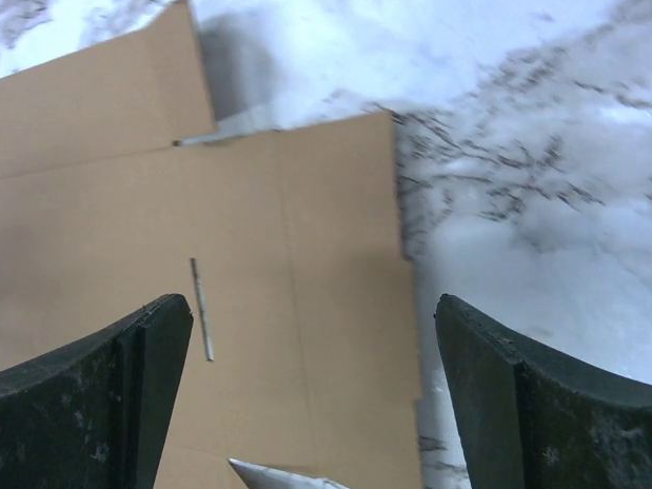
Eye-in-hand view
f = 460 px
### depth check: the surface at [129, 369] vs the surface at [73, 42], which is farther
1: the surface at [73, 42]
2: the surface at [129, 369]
1

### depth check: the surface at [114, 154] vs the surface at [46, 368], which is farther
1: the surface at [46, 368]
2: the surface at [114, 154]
2

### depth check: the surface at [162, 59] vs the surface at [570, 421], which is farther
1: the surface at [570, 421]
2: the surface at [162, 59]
2

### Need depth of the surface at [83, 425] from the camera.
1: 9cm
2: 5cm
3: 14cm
1

